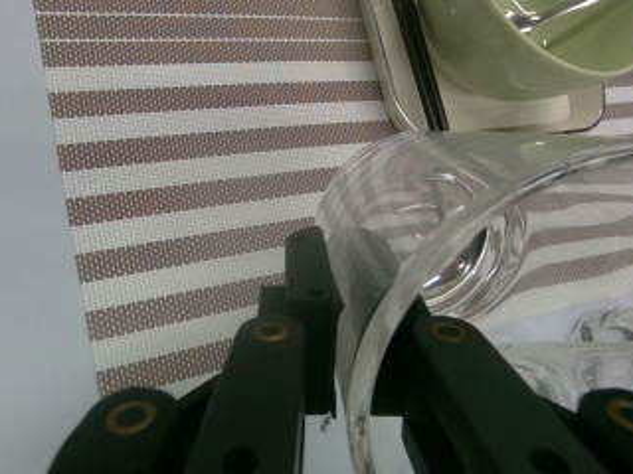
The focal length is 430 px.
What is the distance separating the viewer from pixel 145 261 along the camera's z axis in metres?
0.169

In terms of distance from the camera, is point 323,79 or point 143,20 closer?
point 143,20

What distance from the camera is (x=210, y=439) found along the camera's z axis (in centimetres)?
5.2

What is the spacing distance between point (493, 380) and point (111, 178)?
0.520 feet

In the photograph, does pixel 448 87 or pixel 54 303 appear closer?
pixel 54 303

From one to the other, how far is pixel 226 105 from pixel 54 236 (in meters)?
0.092

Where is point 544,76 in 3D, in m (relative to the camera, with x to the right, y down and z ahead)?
(0.099, -0.070, 0.192)

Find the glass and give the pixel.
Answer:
(436, 245)

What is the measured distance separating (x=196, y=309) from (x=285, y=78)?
11.9cm

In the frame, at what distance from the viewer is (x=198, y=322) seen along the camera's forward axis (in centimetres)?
17.2

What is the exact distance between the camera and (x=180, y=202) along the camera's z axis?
0.179 metres

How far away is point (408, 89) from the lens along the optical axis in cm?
21.9

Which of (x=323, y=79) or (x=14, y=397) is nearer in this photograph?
(x=14, y=397)

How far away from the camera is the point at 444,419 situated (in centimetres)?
6.2

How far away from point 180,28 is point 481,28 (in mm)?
133

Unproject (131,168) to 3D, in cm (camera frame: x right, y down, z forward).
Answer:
(-7.7, -2.8, 17.3)

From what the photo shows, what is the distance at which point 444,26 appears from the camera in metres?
0.203

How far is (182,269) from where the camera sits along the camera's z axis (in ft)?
0.570
